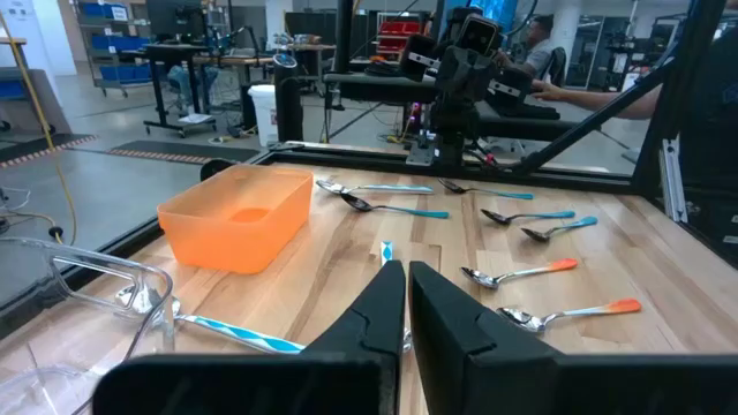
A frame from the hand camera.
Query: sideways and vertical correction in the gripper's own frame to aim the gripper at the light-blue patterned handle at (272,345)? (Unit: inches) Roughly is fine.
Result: The gripper should go 4 in to the left and 6 in down.
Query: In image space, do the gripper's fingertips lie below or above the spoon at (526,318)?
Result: The gripper's fingertips appear above the spoon at (526,318) in the image.
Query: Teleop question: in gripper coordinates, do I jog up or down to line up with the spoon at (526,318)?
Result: For pointing at the spoon at (526,318), the required vertical shift in the end effector's frame is down.
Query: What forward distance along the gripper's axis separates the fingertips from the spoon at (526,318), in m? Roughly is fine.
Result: Approx. 0.19 m.
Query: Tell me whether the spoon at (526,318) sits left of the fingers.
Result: Nope
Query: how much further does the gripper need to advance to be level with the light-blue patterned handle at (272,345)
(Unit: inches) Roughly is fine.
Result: Around 6 in to go.
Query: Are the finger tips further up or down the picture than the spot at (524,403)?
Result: The finger tips are further up in the picture.
